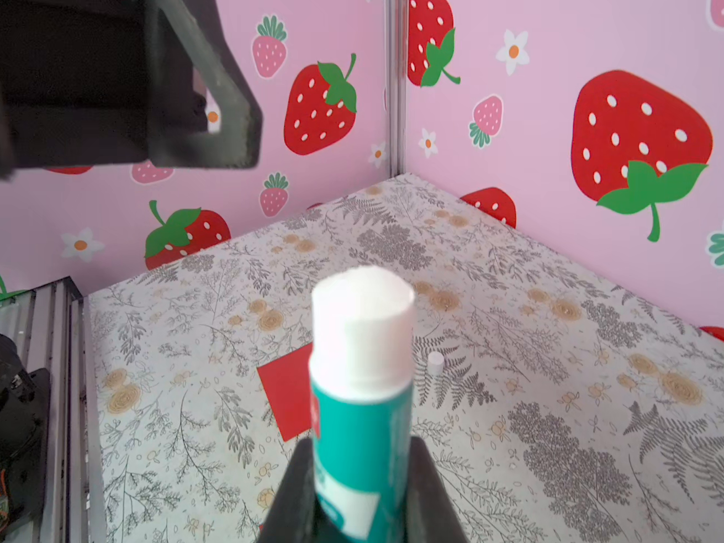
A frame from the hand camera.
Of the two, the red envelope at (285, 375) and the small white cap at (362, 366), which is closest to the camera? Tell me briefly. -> The small white cap, by the look of it.
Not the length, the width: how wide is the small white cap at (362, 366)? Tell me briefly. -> 0.017m wide.
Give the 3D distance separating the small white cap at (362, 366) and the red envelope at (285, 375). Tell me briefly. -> Just about 0.457m.
